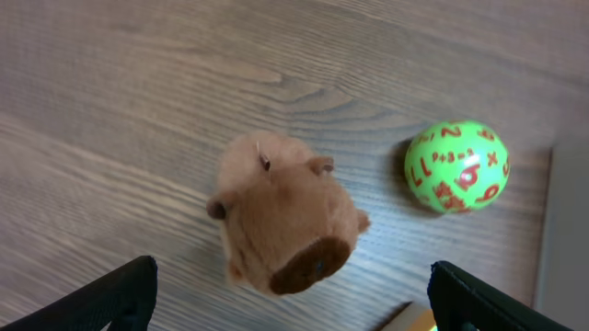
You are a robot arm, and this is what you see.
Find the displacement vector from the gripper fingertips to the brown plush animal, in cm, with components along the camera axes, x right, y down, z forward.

[0.0, -0.8, 3.4]

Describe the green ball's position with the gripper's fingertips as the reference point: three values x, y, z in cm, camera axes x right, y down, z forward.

[10.0, -3.8, 8.8]

